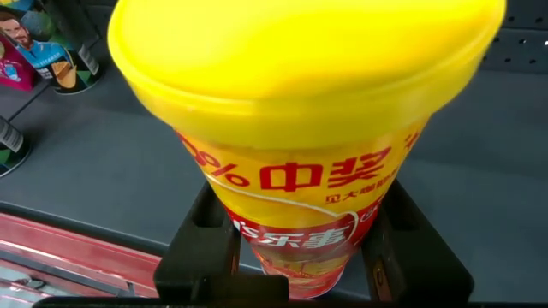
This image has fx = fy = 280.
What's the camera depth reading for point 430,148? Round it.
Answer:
approx. 28 centimetres
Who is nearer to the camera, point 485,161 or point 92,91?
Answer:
point 485,161
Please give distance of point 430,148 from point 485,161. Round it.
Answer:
approx. 5 centimetres
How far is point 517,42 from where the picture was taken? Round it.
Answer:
approx. 31 centimetres
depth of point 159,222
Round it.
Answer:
approx. 26 centimetres
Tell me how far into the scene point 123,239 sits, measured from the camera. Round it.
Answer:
approx. 25 centimetres
